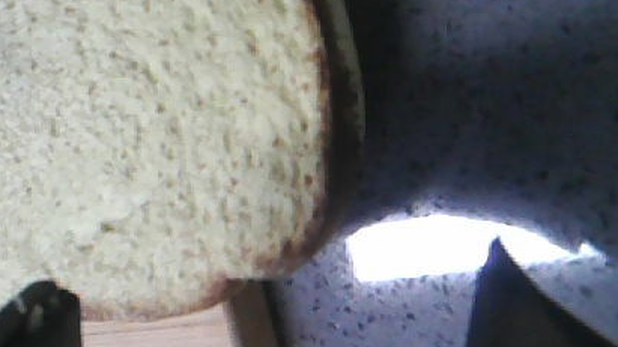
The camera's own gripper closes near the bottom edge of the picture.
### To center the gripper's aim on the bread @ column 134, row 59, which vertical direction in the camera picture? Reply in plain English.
It has to go up to point at the bread @ column 134, row 59.

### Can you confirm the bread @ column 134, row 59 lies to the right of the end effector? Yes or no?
No

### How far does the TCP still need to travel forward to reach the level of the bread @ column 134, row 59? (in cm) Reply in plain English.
Around 7.3cm to go.

